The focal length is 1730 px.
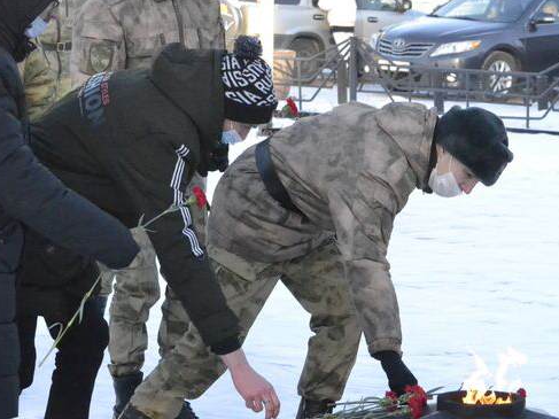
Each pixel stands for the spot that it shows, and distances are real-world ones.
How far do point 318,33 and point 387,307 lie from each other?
19669 mm

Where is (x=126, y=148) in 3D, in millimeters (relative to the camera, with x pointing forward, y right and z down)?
(4583, -404, -161)

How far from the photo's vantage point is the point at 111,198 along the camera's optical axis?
15.7 ft

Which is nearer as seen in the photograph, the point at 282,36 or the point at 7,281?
the point at 7,281

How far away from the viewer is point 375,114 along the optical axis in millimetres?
4967

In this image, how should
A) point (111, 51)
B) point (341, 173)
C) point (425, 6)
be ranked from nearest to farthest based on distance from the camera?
1. point (341, 173)
2. point (111, 51)
3. point (425, 6)

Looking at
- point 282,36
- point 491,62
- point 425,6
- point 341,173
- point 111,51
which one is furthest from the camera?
point 425,6

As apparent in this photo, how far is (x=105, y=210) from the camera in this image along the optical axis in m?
4.81

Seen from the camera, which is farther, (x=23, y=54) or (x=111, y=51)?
(x=111, y=51)

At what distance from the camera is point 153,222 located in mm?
4427

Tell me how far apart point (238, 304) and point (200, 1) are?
1387 mm

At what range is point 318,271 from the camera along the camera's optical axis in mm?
5444

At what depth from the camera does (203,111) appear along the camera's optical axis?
4588 mm

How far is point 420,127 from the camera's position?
15.9 ft

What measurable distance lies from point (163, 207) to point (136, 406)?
1.00 m

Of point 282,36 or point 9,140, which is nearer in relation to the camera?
point 9,140

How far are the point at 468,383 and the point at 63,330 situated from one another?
1.13 meters

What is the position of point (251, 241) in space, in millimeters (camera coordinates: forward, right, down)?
(5245, -83, 97)

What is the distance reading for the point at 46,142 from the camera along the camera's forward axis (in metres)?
4.79

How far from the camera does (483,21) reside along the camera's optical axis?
68.4 ft

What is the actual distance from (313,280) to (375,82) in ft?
43.3

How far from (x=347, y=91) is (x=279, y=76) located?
110 centimetres

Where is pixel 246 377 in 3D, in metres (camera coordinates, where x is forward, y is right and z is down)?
(4.45, -0.09, 0.43)
